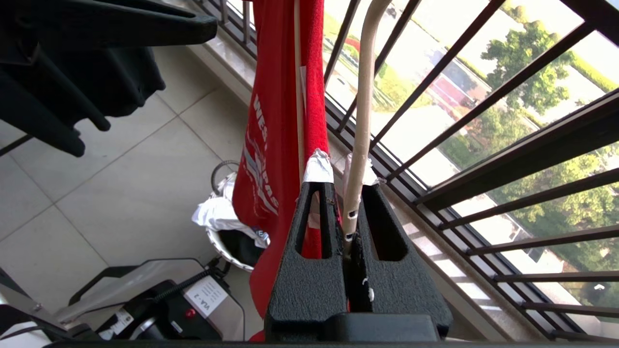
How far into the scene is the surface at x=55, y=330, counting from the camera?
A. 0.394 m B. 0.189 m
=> A
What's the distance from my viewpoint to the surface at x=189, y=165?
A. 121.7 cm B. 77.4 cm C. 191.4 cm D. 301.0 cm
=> A
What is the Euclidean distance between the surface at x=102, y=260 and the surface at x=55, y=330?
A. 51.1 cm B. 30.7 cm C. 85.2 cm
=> C
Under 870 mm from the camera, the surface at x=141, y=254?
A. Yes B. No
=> B
